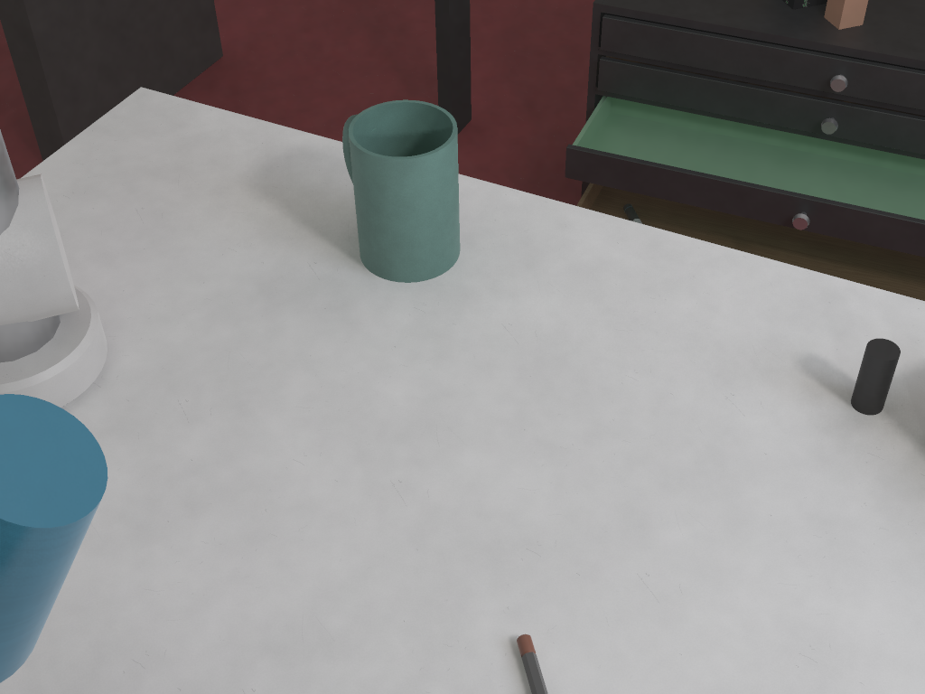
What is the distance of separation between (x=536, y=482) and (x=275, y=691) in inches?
7.94

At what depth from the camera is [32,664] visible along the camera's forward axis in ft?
2.119

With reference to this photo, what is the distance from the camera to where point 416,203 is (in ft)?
2.724

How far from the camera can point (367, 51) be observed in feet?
9.326

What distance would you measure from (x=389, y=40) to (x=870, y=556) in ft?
7.830

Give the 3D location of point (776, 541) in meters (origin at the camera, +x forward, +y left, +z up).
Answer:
(0.698, -0.183, -0.113)

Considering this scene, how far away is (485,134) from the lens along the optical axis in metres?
2.571

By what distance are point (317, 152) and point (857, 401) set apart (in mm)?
484

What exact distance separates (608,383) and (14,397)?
455mm

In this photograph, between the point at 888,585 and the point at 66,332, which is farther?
the point at 66,332

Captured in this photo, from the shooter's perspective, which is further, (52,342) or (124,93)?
(124,93)

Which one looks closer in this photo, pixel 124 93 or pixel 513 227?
pixel 513 227

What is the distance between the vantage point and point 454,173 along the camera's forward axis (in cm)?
84.2

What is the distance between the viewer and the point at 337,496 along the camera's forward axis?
0.729m

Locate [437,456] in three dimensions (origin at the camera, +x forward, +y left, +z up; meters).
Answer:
(0.751, 0.016, -0.069)

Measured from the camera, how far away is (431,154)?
0.809 metres

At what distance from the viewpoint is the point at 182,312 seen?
2.811 ft
